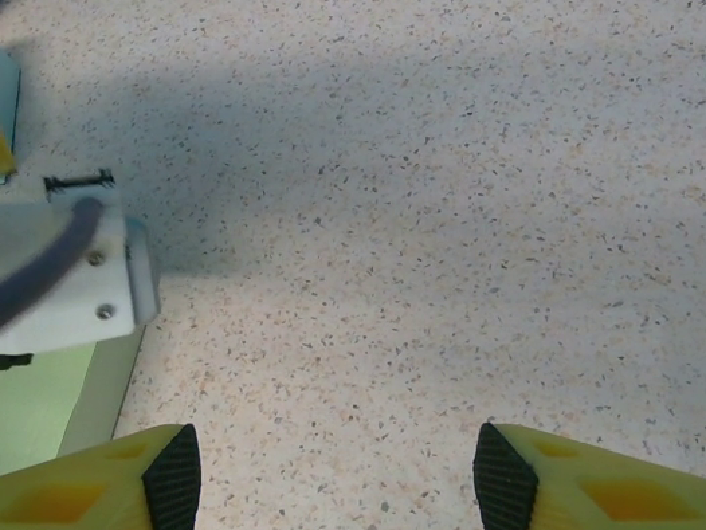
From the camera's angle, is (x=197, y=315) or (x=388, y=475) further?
(x=197, y=315)

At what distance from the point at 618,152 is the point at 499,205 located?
0.064 meters

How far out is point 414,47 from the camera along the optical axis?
0.316 metres

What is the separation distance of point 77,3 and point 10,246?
33.9cm

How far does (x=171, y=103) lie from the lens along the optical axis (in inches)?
13.49

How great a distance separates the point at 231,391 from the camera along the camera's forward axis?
0.261 metres

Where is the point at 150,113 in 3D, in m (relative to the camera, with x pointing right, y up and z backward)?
(-0.135, 0.102, -0.343)

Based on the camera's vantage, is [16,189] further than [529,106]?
Yes

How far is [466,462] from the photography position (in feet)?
0.747

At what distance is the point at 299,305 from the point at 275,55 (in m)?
0.173

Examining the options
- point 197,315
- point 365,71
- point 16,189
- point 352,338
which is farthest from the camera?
point 16,189

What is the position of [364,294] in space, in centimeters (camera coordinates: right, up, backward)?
(0.6, -1.5, -26.5)

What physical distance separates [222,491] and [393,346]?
0.345 ft

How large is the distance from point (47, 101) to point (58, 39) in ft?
0.200

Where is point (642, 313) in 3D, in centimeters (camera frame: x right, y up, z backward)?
(12.7, -2.1, -23.6)

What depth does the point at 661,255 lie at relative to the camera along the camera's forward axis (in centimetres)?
24.3

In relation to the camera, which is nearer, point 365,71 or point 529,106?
point 529,106

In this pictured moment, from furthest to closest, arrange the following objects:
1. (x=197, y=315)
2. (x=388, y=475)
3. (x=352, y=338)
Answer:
(x=197, y=315) > (x=352, y=338) > (x=388, y=475)

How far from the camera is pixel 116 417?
266 mm

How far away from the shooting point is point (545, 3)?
0.308 m

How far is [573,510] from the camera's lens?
63 mm

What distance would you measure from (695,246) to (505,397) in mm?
110

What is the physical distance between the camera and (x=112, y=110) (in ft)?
1.156
